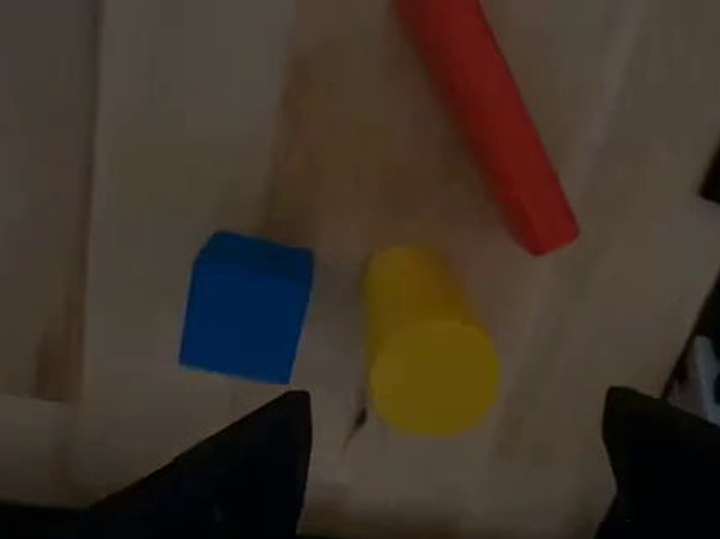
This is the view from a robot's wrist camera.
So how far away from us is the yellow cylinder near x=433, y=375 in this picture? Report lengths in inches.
4.6 in
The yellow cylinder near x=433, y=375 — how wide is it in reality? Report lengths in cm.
2.6 cm
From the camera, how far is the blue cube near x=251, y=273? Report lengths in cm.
13.6 cm
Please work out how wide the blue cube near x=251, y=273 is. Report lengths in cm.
2.8 cm
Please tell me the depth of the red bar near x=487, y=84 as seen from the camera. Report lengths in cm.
12.8 cm
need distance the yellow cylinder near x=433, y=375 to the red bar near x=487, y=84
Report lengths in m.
0.068 m
